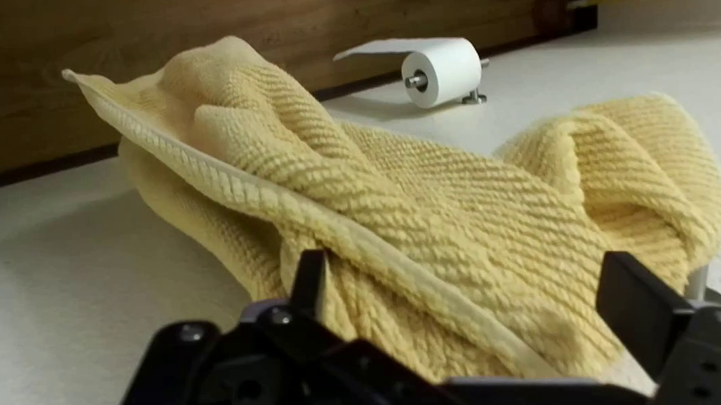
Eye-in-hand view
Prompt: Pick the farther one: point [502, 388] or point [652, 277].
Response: point [652, 277]

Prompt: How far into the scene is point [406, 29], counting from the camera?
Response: about 1347 millimeters

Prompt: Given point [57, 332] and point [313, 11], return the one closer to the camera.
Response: point [57, 332]

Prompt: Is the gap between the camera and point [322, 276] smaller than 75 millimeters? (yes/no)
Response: no

